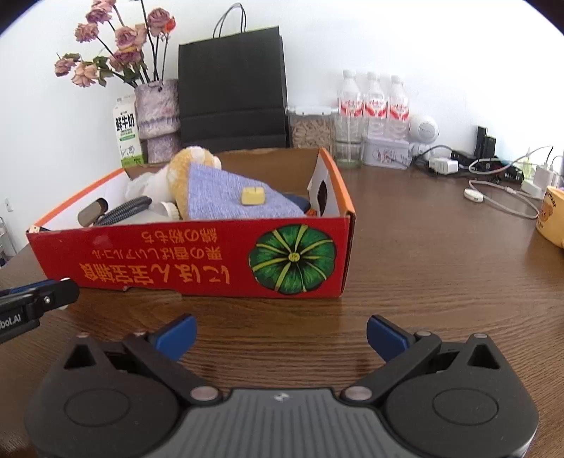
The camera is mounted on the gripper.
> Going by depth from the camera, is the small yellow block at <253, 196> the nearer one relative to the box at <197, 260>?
no
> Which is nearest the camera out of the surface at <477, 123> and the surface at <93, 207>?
the surface at <93, 207>
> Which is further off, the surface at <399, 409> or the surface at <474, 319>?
the surface at <474, 319>
